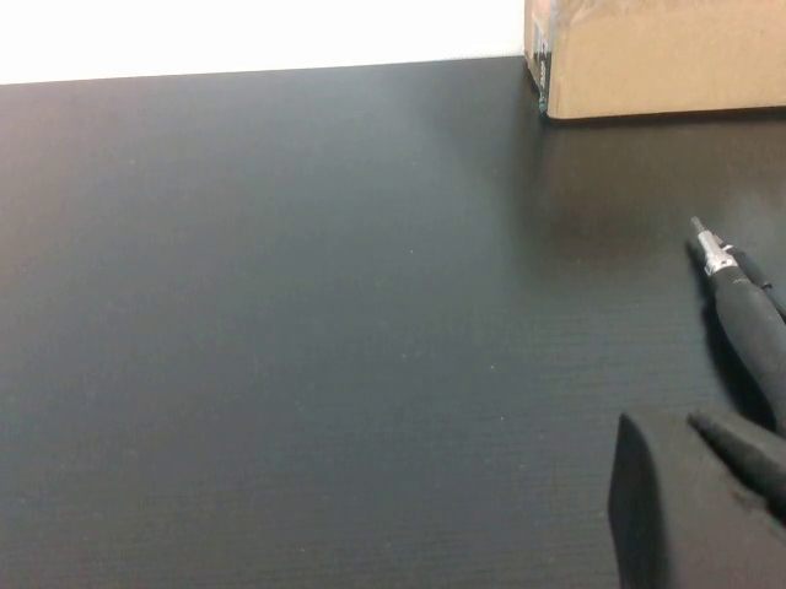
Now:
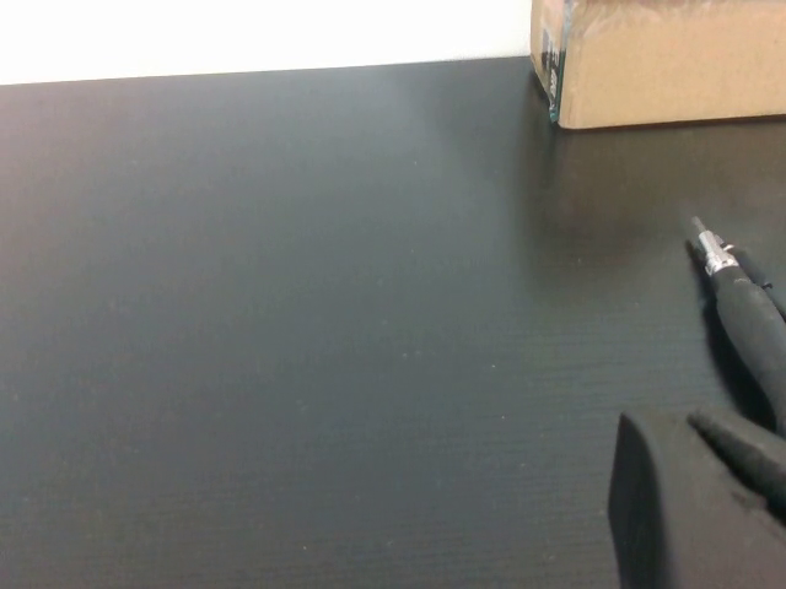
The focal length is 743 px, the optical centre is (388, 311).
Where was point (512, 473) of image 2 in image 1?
[512, 474]
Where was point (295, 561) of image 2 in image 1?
[293, 563]
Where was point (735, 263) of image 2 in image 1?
[734, 263]
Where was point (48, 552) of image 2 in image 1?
[45, 555]
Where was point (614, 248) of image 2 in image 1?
[613, 248]
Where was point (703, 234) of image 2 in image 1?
[702, 235]
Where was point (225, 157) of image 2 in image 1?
[222, 157]
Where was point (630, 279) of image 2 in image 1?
[629, 279]
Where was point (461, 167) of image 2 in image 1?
[459, 166]
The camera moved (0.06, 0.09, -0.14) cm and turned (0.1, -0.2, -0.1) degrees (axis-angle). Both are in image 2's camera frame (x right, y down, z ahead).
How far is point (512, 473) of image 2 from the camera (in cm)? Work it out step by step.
Match in image 1: (512, 474)
Lens distortion: small
With the camera's turn undone = (512, 474) rotated by (-0.1, 0.2, 0.1) degrees = (514, 476)
Parallax in y = 476 - 473 = 3 px, too small to triangulate
Estimated depth ~ 28.9 cm
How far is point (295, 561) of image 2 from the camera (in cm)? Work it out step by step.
Match in image 1: (293, 563)
Lens distortion: small
With the camera's turn undone = (293, 563) rotated by (-0.1, 0.2, 0.1) degrees = (295, 564)
Parallax in y = 564 - 561 = 3 px, too small to triangulate
Estimated depth ~ 26.7 cm
